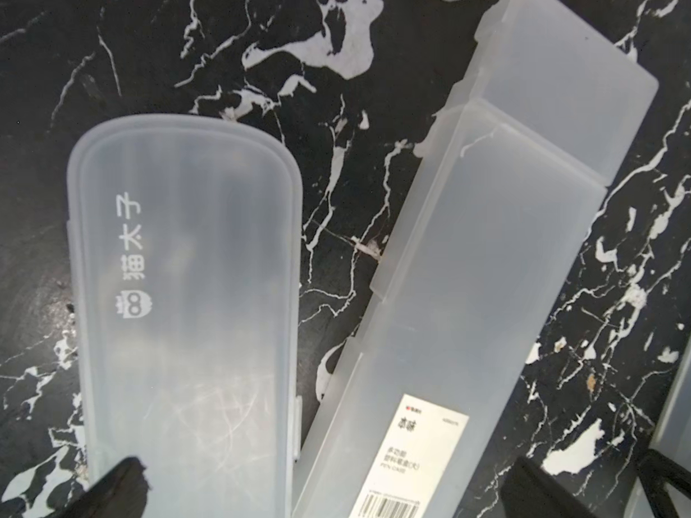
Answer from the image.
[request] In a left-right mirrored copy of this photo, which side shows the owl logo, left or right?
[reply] right
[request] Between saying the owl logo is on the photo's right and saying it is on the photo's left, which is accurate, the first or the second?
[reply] the second
